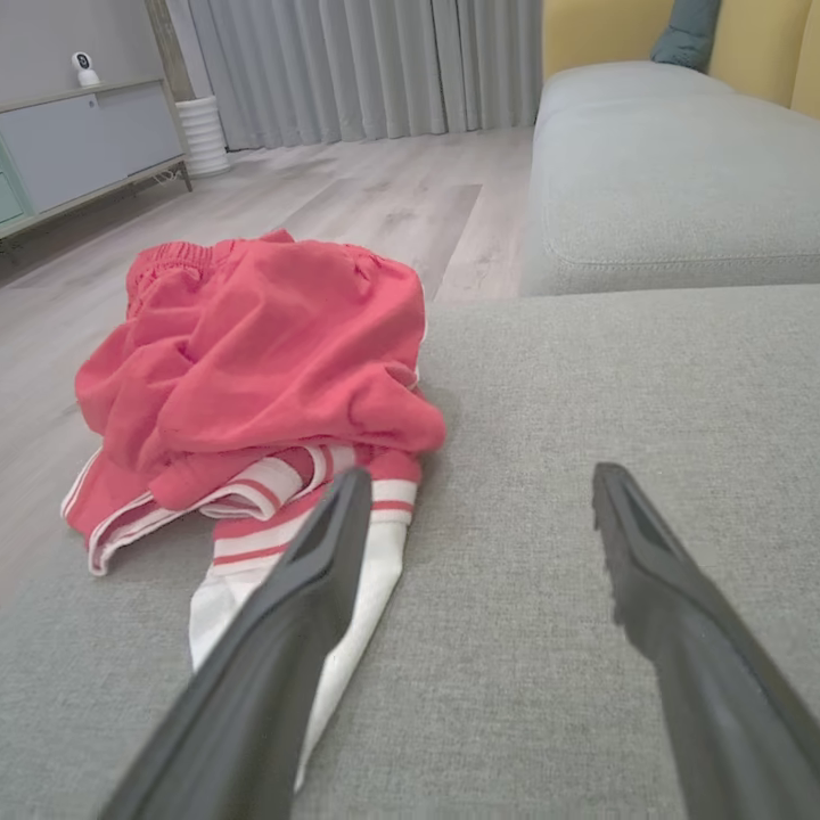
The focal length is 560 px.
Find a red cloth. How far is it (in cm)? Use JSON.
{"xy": [248, 383], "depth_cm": 21.1}
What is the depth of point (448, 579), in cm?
21.3
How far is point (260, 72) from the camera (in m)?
3.317
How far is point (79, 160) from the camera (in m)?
2.036
